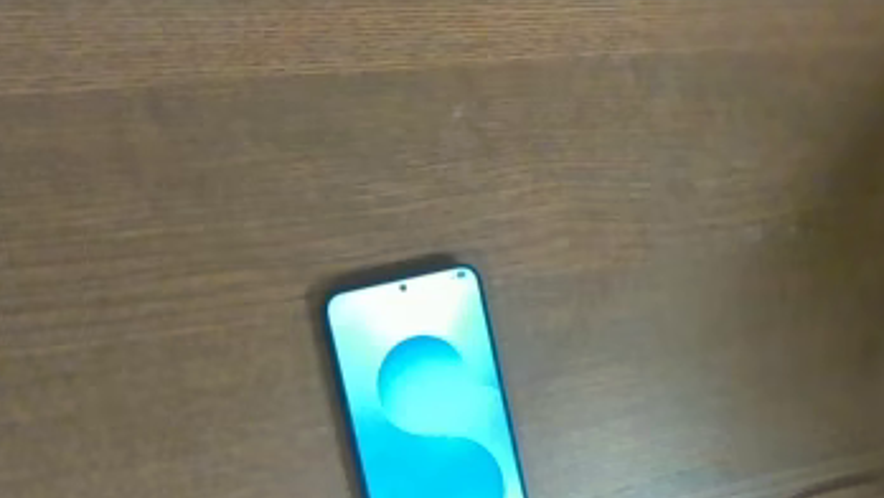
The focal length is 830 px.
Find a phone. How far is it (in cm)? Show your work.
Position in the image: (412, 331)
Endpoints: (359, 463), (513, 430)
Size in the image = sqrt((513 - 359)**2 + (463 - 430)**2) = 157 px
True size ~ 7.4 cm
Distance from the camera = focal length * true size / size in the image = 830 * 7.4 / 157 = 39.1 cm
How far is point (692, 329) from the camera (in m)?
0.446
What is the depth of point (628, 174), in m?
0.435
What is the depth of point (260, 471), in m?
0.361
